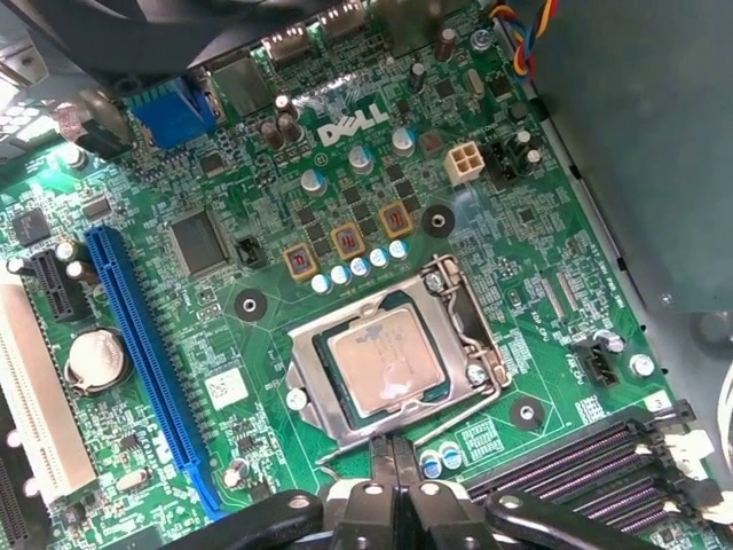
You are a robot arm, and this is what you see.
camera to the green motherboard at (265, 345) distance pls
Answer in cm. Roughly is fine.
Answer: About 16 centimeters.
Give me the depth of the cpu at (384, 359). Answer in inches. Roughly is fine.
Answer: Its depth is about 6 inches.
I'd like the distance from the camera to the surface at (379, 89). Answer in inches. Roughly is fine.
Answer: The camera is 7 inches from the surface at (379, 89).
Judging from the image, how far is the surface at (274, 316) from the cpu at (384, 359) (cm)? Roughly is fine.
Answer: Looks like 4 centimeters.
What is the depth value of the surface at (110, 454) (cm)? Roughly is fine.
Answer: Its depth is about 16 centimeters.
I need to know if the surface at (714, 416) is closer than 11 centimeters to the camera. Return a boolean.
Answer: False
